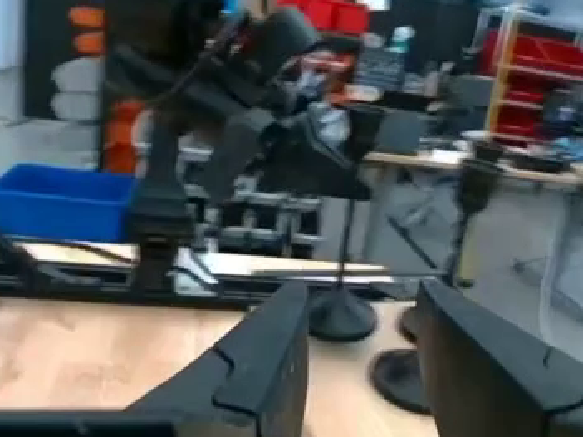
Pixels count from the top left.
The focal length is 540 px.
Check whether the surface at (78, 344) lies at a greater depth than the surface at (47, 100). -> No.
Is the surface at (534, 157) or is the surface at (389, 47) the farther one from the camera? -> The surface at (389, 47).
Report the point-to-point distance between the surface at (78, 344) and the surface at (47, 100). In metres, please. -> 4.55 metres.
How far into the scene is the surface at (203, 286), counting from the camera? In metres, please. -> 0.75 metres.
